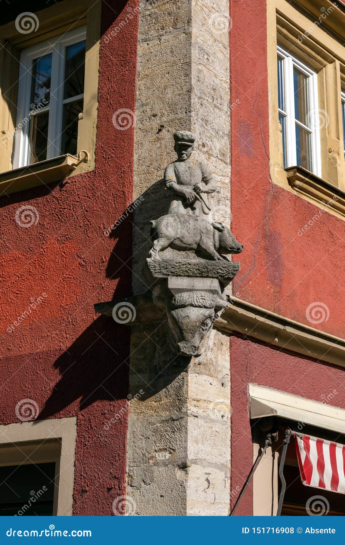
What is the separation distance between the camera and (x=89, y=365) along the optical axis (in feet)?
17.4

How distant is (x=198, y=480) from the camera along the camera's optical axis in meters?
4.66

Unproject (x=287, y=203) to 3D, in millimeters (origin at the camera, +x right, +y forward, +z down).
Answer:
(943, 6207, -570)

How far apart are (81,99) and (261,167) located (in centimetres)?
166

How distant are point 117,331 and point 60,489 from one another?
1.13m

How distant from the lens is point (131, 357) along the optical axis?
5105 mm

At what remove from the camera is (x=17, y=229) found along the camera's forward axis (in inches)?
243

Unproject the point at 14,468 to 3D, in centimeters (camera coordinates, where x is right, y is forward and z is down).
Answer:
(-119, 571, 148)

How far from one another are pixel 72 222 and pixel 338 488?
9.14 ft

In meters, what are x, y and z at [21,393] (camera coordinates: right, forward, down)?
(-1.12, 5.60, 0.90)

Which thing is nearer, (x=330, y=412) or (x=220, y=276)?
(x=220, y=276)

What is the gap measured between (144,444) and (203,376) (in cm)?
57

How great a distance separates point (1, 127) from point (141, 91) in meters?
1.65

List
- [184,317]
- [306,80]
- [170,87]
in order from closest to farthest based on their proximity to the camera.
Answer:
[184,317]
[170,87]
[306,80]

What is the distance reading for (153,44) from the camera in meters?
5.82

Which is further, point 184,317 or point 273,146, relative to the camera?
point 273,146

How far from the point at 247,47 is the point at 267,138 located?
0.78 metres

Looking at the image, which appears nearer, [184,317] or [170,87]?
[184,317]

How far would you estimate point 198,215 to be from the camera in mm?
5047

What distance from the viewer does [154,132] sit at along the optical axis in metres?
5.57

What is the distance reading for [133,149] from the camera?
5641mm

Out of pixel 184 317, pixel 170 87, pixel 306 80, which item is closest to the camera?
pixel 184 317

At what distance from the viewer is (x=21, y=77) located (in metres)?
6.95
